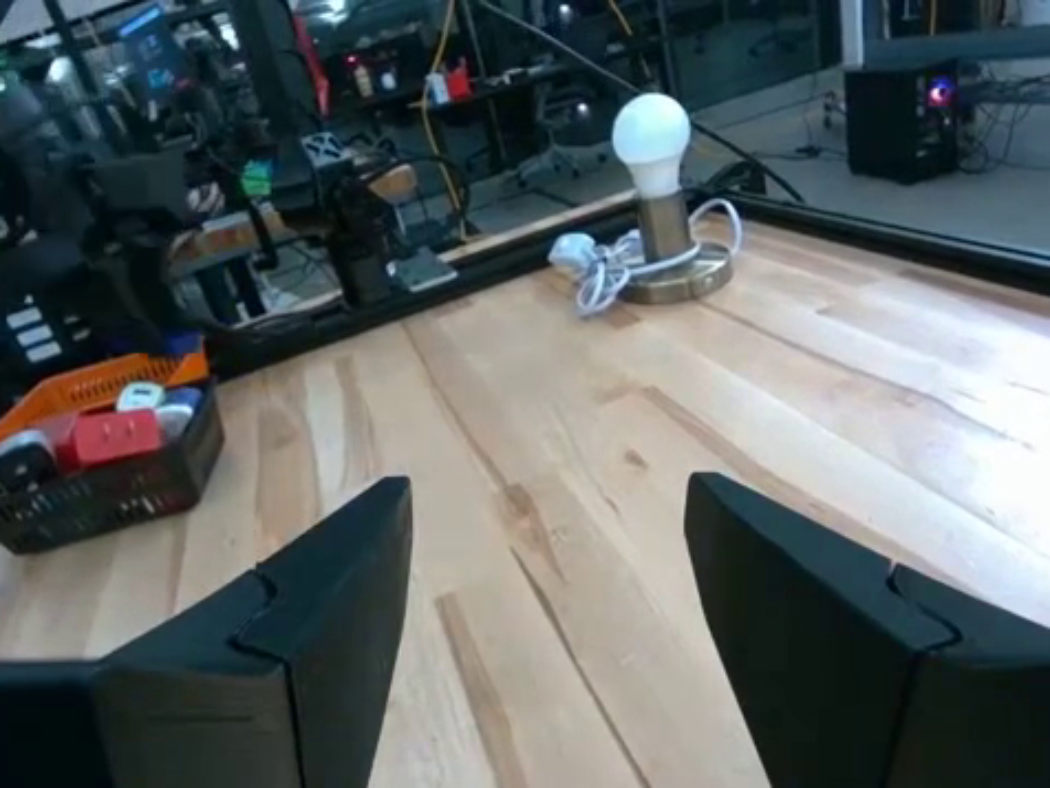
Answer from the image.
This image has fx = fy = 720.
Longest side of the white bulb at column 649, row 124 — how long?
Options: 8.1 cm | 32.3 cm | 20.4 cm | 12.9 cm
8.1 cm
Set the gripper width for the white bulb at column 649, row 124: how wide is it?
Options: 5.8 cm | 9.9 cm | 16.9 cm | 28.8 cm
5.8 cm
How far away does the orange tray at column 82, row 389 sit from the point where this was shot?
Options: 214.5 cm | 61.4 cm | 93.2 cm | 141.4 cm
61.4 cm
